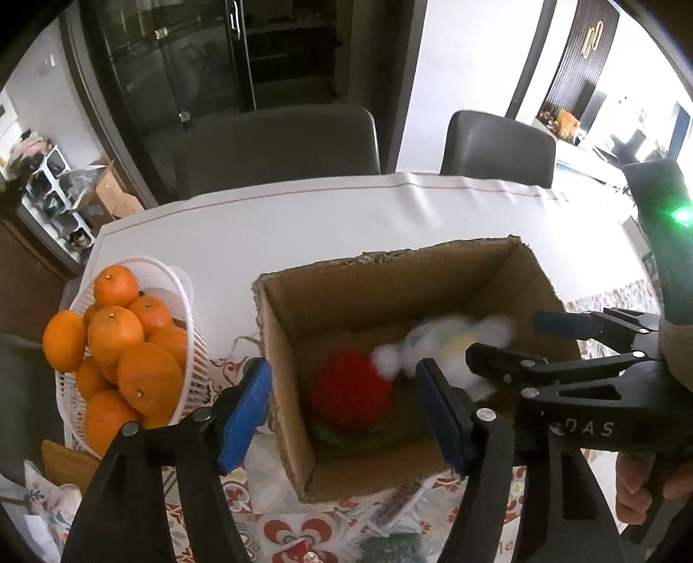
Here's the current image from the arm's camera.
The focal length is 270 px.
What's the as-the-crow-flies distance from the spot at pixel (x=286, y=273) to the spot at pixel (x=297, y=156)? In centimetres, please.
32.0cm

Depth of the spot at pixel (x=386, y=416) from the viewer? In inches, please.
10.3in

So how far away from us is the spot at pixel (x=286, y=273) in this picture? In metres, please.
0.172m

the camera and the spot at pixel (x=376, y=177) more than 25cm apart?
yes

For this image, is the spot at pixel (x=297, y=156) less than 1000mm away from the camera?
yes

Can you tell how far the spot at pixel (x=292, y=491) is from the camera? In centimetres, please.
22.8cm

